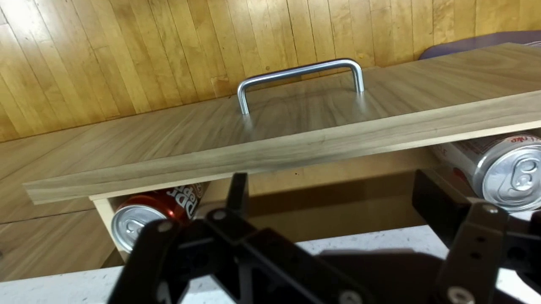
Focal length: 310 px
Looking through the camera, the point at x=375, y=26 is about 912 millimeters away.
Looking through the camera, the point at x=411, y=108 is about 203 millimeters away.
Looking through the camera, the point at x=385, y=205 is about 343 millimeters away.
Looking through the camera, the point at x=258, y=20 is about 922 millimeters away.
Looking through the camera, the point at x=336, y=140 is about 205 millimeters away.
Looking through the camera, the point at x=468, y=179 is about 233 millimeters away.
